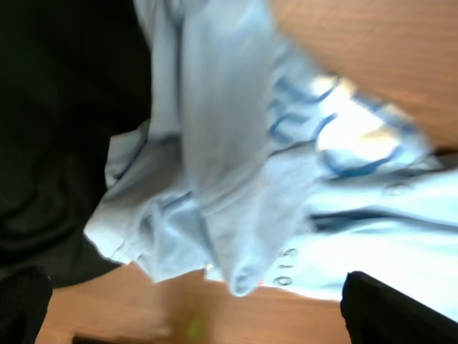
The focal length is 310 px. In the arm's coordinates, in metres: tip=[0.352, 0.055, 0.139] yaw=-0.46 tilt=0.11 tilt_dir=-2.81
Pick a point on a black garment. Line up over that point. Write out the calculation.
Black garment: at (20, 73)
Where the gripper would land: (210, 131)
Offset right in the image: about -0.126 m
Offset up in the image: about 0.030 m
Image right, in the arm's axes = (cos(yaw), sin(yaw)) = (cos(-0.46), sin(-0.46)) = (0.896, -0.444)
Image up, in the arm's axes = (-sin(yaw), cos(yaw)) = (0.444, 0.896)
Move = offset right * image right + offset up * image up = -0.126 * (0.896, -0.444) + 0.030 * (0.444, 0.896) = (-0.100, 0.083) m
Target = tip + move = (0.352, 0.055) + (-0.100, 0.083) = (0.252, 0.138) m
Length of the move = sqrt((-0.100)^2 + 0.083^2) = 0.130 m
Already lined up (within 0.02 m)? 0.130 >= 0.02, so no
